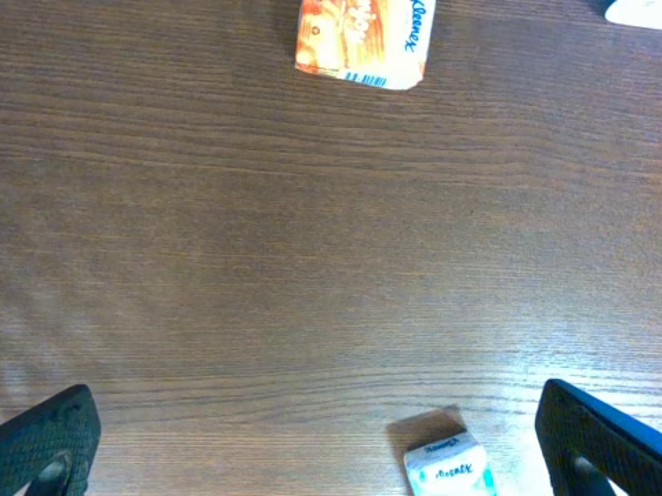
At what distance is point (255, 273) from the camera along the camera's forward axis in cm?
28.9

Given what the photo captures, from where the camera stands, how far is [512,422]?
332 mm

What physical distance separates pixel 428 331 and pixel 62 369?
242 millimetres

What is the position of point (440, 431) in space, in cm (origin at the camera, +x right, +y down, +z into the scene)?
(7.9, 13.4, 32.5)

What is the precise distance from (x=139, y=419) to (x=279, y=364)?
99mm

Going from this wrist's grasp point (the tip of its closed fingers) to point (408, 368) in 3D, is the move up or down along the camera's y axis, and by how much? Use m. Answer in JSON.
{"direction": "down", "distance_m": 0.050}

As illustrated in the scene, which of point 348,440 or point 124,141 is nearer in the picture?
point 124,141

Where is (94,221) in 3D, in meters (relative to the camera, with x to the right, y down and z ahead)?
(-0.145, -0.017, 0.271)

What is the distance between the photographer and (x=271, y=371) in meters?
0.30

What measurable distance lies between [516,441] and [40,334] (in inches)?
13.36

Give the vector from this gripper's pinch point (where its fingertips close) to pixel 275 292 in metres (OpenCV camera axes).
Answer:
(-0.034, -0.005, 0.198)

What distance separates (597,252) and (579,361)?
82 mm

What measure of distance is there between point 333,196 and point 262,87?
80 millimetres

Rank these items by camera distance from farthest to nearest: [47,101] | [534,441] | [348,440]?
[534,441], [348,440], [47,101]

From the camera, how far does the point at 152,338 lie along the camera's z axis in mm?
287

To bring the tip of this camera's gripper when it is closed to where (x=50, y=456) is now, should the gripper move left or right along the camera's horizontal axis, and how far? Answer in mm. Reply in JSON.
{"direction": "left", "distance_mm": 47}

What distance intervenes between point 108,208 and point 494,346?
27.4 cm

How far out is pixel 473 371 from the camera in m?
0.32

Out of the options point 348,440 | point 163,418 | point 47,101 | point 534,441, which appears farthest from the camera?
point 534,441

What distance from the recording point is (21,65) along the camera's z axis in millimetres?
252

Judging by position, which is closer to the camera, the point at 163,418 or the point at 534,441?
the point at 163,418

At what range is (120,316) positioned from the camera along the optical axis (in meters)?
0.28

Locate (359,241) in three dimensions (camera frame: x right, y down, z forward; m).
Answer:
(0.018, -0.004, 0.295)

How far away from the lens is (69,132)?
0.26m

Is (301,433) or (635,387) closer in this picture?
(301,433)

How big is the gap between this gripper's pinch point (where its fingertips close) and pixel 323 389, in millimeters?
222

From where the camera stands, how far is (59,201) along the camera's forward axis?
266mm
